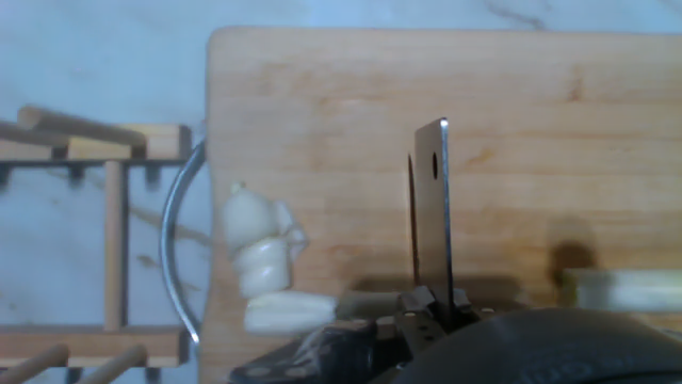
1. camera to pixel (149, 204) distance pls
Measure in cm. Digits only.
28.4
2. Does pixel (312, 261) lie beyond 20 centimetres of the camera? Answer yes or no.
yes
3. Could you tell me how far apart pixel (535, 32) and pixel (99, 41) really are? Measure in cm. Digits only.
25.0
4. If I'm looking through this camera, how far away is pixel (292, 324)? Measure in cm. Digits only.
25.2
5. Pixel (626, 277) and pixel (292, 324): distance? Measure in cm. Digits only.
17.7
